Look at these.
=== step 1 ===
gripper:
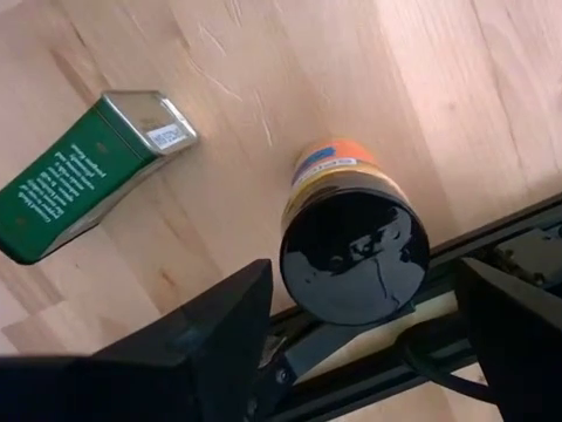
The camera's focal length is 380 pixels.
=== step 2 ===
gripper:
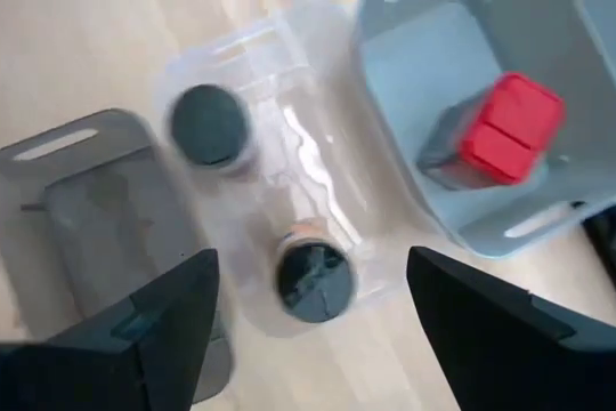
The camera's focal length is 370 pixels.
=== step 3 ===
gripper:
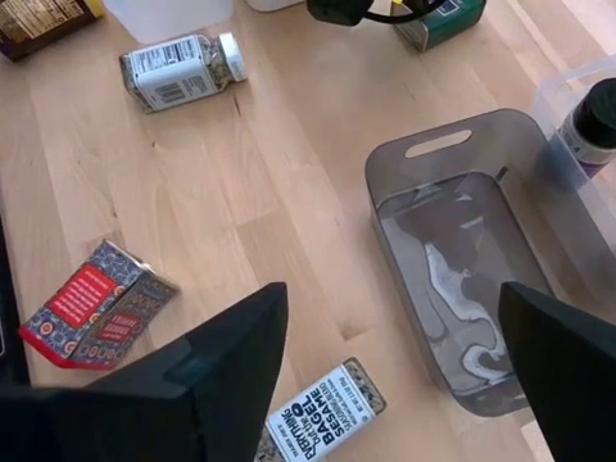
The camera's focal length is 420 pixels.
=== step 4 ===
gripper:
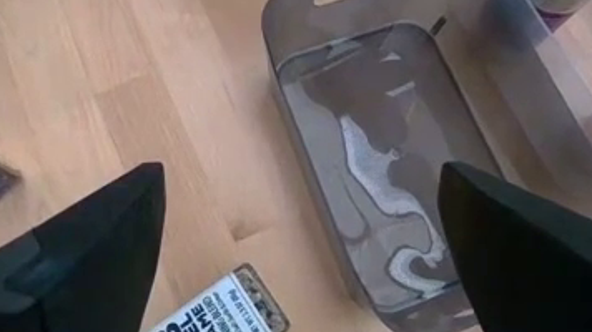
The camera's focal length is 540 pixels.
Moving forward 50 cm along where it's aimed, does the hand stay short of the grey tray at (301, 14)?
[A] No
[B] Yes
A

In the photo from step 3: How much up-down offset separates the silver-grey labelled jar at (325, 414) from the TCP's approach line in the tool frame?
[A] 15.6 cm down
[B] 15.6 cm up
A

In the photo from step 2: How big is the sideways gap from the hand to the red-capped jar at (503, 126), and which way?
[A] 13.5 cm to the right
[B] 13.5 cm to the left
A

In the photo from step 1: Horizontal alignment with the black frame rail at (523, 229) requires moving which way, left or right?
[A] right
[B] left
A

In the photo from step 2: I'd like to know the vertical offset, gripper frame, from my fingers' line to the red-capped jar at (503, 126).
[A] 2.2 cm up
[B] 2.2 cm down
A

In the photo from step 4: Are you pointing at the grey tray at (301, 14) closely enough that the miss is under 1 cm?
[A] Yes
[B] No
B

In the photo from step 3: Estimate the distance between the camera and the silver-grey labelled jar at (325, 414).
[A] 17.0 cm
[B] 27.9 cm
B

